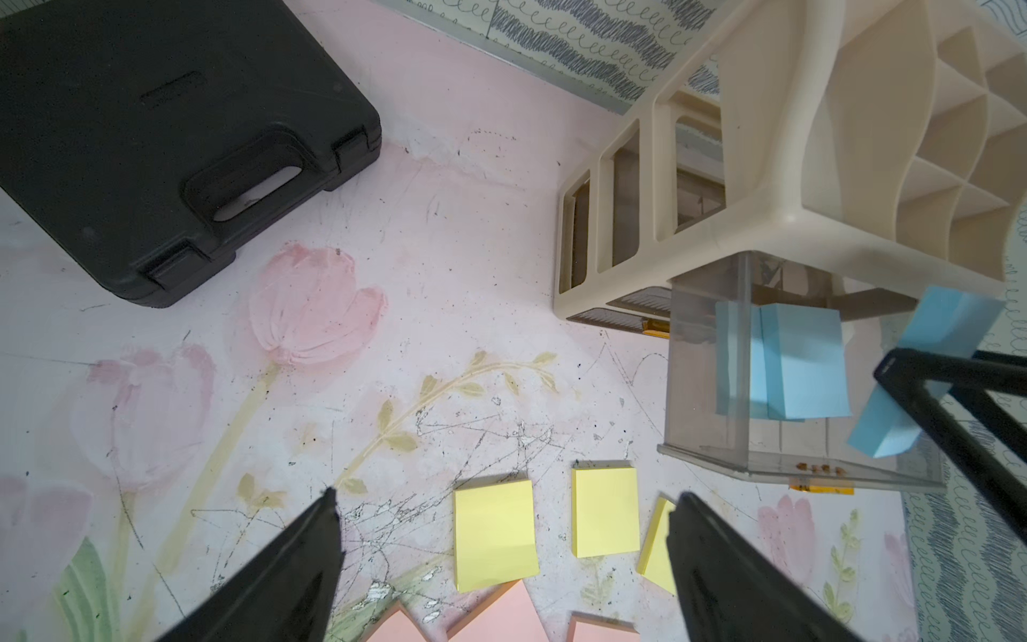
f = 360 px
how wide the yellow sticky note at column 493, row 511 is? 76 millimetres
Let me know the depth of the yellow sticky note at column 493, row 511. 337 millimetres
Which is nearer to the camera, would you say: the yellow paper scrap at column 654, row 563 or the black case at column 162, row 103? the black case
